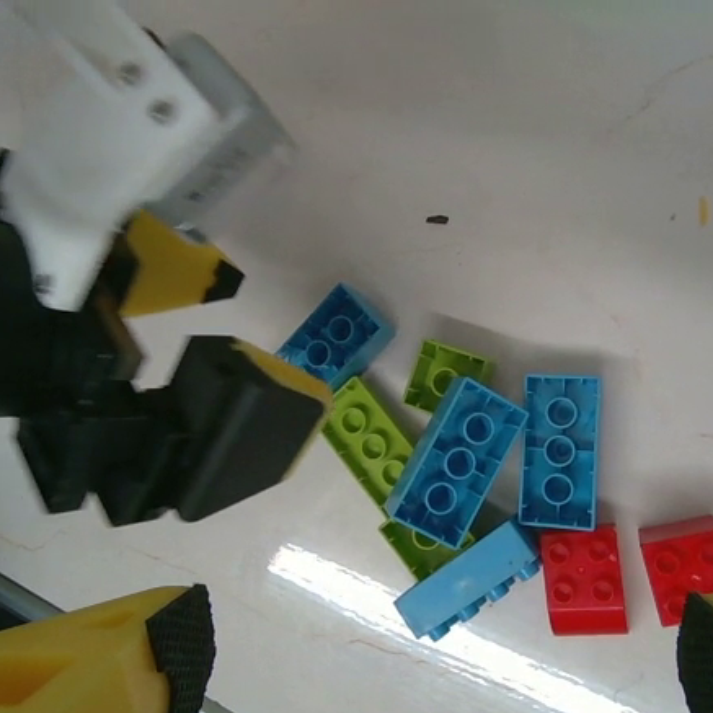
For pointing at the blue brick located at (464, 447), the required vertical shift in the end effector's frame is down.
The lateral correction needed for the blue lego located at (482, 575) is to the right.
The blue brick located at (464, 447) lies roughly 17 centimetres from the fingertips.
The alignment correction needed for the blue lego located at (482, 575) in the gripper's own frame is 2 centimetres right and 11 centimetres down.
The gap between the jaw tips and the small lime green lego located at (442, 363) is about 20 centimetres.
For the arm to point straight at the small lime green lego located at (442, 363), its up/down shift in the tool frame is 5 centimetres down.
